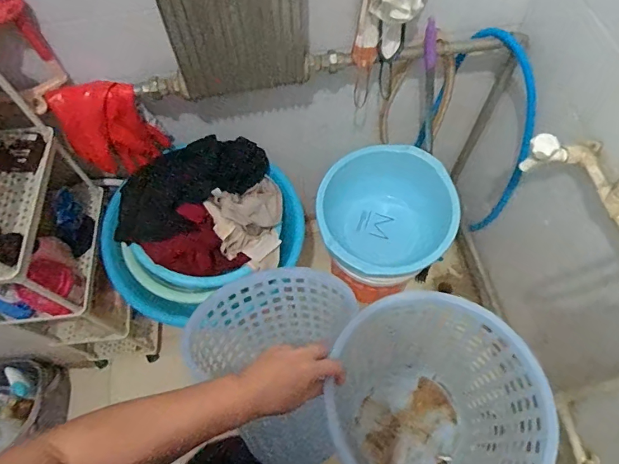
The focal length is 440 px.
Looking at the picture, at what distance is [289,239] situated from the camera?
1.023 meters

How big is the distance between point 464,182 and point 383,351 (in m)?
0.715

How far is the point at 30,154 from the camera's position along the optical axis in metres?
0.852

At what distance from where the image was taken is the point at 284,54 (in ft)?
2.692

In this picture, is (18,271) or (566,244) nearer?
(18,271)

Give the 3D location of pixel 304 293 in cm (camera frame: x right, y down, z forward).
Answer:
(-1.0, 10.7, 77.0)

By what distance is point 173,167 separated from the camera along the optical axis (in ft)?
3.150

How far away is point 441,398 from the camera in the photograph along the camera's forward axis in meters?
0.755

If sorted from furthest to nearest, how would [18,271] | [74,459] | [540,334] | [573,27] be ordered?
[540,334]
[573,27]
[18,271]
[74,459]

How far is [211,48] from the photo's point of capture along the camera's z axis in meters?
0.771

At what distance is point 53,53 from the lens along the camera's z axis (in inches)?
32.93

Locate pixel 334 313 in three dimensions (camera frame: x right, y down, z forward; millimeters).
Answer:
(45, 147, 791)

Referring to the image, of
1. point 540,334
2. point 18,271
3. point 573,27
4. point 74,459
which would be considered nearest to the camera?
point 74,459

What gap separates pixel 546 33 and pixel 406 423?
79.5 centimetres

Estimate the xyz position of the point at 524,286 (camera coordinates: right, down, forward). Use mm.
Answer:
(544, 137, 1122)

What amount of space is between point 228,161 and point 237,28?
0.333 m

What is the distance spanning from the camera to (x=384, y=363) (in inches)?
30.44

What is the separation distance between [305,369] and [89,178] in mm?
774

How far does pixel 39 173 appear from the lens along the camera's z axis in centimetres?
84.3

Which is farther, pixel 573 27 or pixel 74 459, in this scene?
pixel 573 27

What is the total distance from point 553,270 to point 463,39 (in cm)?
55.2

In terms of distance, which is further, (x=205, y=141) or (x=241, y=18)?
(x=205, y=141)

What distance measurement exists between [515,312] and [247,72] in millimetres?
906
